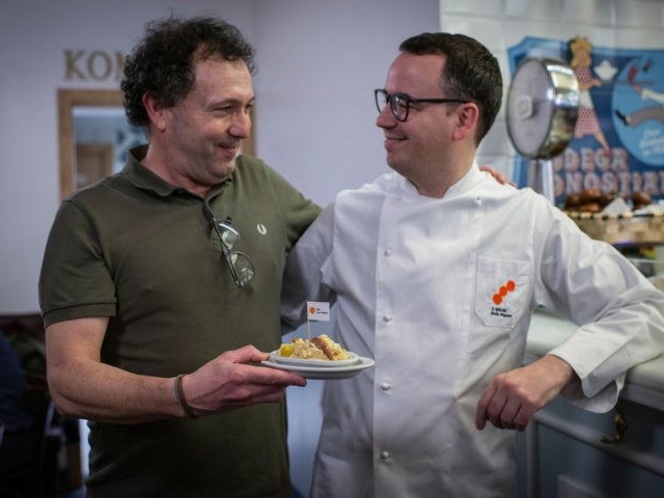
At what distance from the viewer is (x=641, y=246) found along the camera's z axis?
8.05ft

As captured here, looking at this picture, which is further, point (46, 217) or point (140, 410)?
point (46, 217)

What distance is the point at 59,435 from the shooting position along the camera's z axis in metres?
3.64

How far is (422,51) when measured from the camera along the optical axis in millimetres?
1727

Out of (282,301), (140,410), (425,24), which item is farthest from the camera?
(425,24)

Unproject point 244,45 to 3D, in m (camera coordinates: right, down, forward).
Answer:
(-0.20, -0.46, 1.75)

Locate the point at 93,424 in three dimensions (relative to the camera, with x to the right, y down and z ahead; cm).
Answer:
(-51, 38, 167)

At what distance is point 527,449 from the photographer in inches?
80.1

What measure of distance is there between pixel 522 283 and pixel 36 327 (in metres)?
4.22

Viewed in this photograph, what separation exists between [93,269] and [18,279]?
16.3 feet

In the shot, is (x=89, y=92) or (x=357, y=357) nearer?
(x=357, y=357)

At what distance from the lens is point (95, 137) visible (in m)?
11.9

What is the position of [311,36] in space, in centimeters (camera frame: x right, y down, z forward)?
(-13, -141, 518)

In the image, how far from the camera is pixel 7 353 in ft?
10.7

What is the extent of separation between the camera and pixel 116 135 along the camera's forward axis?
11.9m

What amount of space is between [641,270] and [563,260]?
0.52 m

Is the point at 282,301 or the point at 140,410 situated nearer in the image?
the point at 140,410

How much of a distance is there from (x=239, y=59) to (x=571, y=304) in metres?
0.90

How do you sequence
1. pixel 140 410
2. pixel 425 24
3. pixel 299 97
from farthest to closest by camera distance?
pixel 299 97 > pixel 425 24 > pixel 140 410

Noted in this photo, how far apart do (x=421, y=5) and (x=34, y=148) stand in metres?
3.35

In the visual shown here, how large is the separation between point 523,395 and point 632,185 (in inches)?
86.2

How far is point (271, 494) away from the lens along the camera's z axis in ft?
5.57

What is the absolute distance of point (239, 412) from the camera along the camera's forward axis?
166cm
